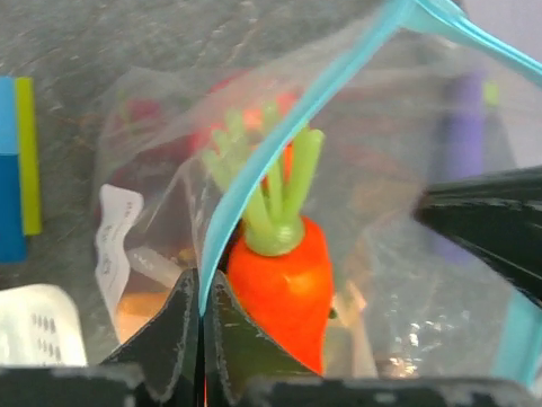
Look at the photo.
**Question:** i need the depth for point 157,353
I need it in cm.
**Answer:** about 8.1 cm

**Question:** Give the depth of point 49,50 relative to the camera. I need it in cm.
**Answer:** about 32.3 cm

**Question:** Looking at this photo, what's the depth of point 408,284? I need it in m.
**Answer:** about 0.469 m

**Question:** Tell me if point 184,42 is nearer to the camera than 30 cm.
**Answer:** no

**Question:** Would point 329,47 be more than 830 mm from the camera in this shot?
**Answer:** no

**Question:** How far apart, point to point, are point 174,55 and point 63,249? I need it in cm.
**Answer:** about 17.2 cm

